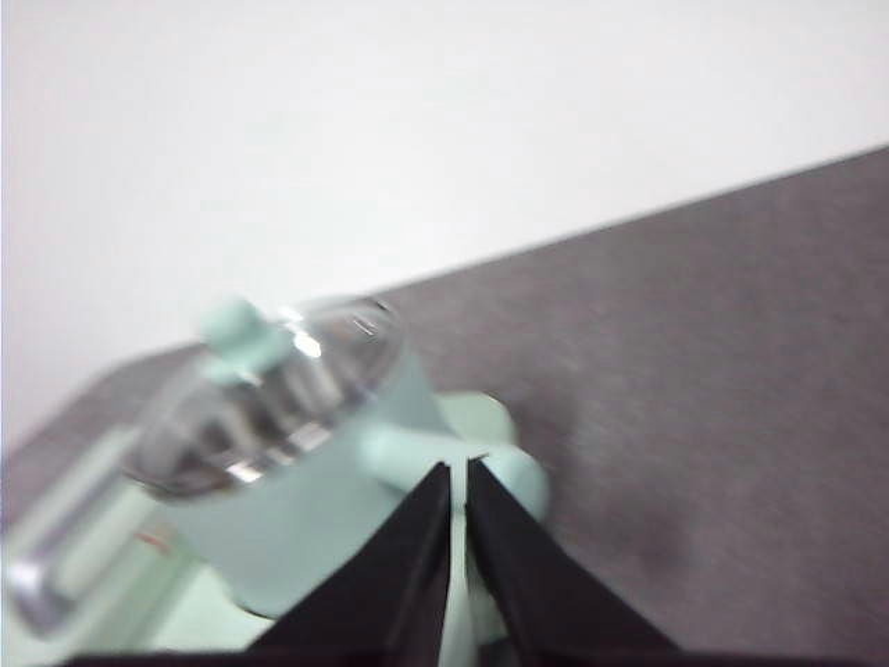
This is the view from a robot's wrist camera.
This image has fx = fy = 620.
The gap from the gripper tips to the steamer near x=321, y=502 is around 6.9 inches.
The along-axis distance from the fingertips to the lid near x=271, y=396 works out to 7.2 inches.
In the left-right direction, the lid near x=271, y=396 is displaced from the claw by 3.7 inches to the left.
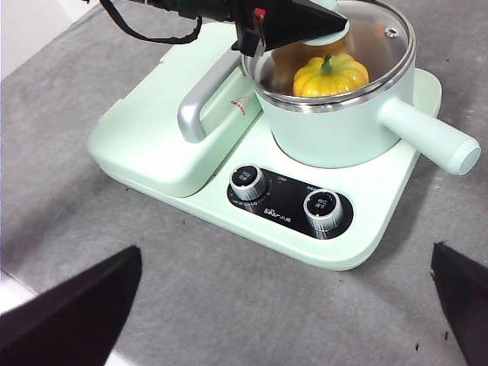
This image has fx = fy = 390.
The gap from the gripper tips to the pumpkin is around 11.9 inches.
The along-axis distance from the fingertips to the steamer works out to 9.1 inches.
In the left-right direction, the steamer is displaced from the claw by 1.6 inches to the right.
